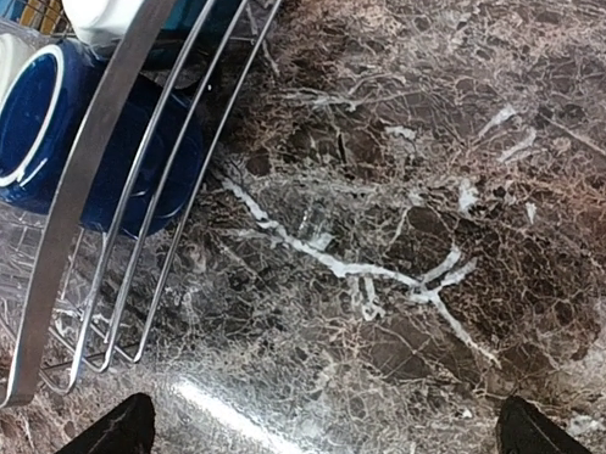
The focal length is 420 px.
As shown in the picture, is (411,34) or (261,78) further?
(261,78)

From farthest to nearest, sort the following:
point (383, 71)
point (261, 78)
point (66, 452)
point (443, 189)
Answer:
point (261, 78), point (383, 71), point (443, 189), point (66, 452)

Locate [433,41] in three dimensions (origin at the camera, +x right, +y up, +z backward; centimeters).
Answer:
(6.9, 9.9, -20.1)

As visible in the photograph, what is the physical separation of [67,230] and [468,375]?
6.94 inches

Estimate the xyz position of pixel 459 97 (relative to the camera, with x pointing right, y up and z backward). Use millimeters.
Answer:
(77, 64, -191)

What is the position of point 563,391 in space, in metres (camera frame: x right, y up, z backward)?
(0.114, -0.074, -0.149)

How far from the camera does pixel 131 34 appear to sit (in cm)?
13.4

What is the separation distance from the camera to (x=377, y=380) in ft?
0.611

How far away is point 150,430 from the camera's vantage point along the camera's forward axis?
0.310ft

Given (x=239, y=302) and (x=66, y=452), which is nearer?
(x=66, y=452)

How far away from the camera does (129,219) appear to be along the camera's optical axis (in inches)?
7.71

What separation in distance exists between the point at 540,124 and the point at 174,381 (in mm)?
246

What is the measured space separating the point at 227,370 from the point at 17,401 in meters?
0.115

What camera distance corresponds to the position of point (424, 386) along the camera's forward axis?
17.7 centimetres

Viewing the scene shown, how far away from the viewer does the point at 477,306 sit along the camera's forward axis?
0.568 feet

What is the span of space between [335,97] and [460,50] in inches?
2.85

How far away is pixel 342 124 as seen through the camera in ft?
0.708

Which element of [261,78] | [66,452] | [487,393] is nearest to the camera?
[66,452]

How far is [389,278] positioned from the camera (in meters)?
0.192

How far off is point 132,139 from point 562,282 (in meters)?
0.201

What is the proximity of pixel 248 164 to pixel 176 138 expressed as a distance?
0.167 ft

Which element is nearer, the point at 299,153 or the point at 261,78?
the point at 299,153

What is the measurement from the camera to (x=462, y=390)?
0.169 metres
